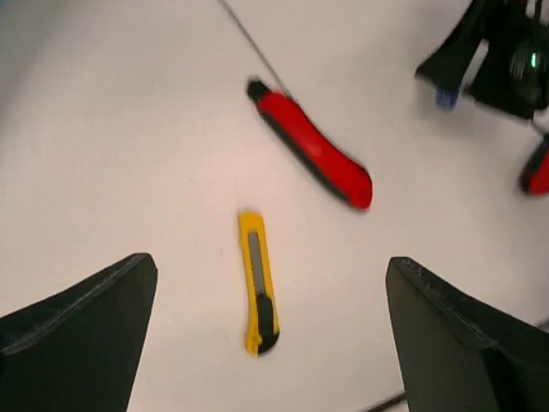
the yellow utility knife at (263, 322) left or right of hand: Left
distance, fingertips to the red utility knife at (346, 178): 32 cm
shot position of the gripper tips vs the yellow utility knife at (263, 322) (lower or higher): Higher
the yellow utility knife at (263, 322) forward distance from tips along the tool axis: 12 cm
